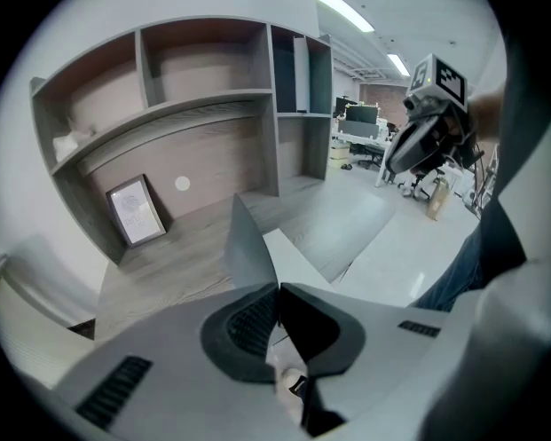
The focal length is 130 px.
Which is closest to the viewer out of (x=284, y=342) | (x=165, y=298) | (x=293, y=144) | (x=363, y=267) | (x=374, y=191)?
(x=284, y=342)

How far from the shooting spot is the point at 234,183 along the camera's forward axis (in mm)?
507

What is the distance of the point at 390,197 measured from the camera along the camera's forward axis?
1754mm

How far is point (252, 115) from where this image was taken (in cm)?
38.7

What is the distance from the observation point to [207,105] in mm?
292

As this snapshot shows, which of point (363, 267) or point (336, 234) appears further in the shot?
point (363, 267)

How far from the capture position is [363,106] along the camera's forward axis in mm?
1588

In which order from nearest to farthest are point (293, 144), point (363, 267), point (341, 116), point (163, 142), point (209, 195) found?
point (163, 142) → point (209, 195) → point (293, 144) → point (363, 267) → point (341, 116)

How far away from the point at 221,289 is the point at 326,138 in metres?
0.621

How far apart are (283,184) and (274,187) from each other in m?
0.103

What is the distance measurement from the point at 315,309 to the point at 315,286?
0.184 metres

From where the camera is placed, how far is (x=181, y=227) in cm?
39.6

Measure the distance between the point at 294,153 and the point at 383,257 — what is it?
1.214m

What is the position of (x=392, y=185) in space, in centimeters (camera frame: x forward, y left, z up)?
(208.0, -231.0, 70.1)

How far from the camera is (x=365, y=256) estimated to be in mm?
1051

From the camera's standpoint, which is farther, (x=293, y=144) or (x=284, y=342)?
(x=293, y=144)

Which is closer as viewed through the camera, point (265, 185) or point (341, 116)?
point (265, 185)

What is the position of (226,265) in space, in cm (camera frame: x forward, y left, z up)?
(28.2, 11.0, -10.2)

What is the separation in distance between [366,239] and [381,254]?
3.590 feet

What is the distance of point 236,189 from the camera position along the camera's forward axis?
1.717ft

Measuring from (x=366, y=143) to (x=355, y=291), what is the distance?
234.4cm

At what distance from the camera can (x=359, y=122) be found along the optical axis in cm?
176.1

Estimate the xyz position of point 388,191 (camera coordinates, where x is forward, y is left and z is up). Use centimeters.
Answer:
(190.2, -198.1, 51.5)
